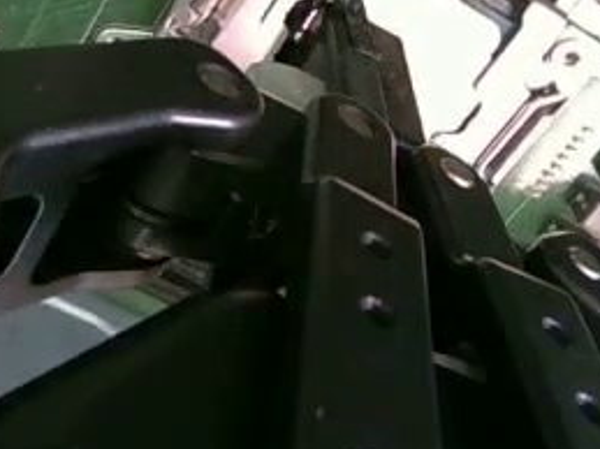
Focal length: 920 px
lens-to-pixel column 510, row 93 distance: 7.8 in
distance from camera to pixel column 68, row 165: 3.8 in
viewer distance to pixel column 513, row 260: 4.5 in
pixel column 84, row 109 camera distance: 3.8 in
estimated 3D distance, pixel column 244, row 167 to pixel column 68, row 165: 0.9 in
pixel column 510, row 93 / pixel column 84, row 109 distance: 4.9 in
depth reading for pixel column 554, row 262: 4.7 in
